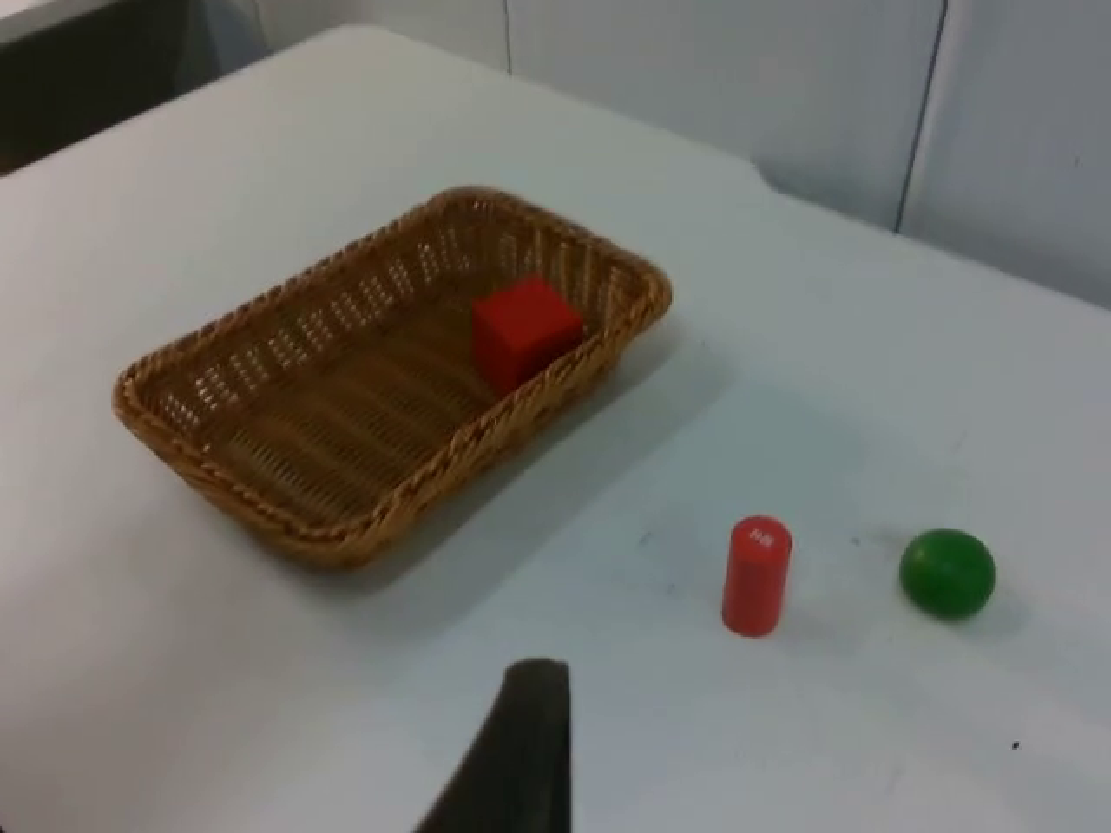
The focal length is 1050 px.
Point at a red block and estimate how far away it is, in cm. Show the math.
Pixel: (526, 325)
Edges: (474, 360), (561, 300)
Apparent size = √((561 - 474)² + (360 - 300)²) = 106 px
Physical size ≈ 6.6 cm
Depth = focal length × physical size / apparent size = 1050 × 6.6 / 106 = 65.4 cm
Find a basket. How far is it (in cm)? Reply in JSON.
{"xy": [330, 408], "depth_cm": 63.8}
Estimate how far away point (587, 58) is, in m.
0.910
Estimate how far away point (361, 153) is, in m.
0.889
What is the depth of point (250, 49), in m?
1.215
